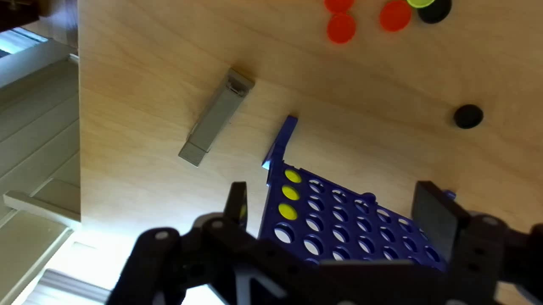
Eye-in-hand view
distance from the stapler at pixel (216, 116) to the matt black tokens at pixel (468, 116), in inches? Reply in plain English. The stapler at pixel (216, 116) and the matt black tokens at pixel (468, 116) sit about 12.3in from each other.
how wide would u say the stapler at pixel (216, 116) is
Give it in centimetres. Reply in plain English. The real width of the stapler at pixel (216, 116) is roughly 3.3cm.
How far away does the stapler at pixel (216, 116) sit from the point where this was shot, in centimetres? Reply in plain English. The stapler at pixel (216, 116) appears at a camera distance of 39.4cm.
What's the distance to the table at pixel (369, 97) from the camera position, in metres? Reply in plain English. The camera sees the table at pixel (369, 97) at a depth of 0.395m.
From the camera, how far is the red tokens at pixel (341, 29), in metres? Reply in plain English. The red tokens at pixel (341, 29) lies at roughly 0.349m from the camera.
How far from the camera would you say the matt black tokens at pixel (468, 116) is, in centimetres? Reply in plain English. The z-distance from the camera to the matt black tokens at pixel (468, 116) is 38.5cm.
